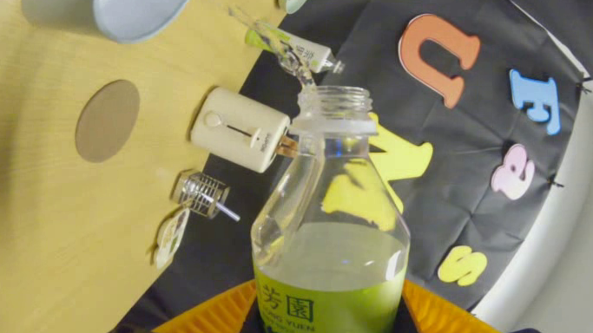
Say the depth of the bottle at (x=329, y=258).
Answer: The camera is 8.7 cm from the bottle at (x=329, y=258).
Please report the distance between the lens and the spot at (x=160, y=296).
Answer: I'd estimate 86.0 cm.
I'd like the distance from the camera to the round brown coaster at (x=108, y=120).
Answer: 29.9 cm, roughly.
Depth check: is the spot at (x=431, y=18) in front of the spot at (x=510, y=282) from the camera's point of view? Reply YES or NO.
Answer: YES
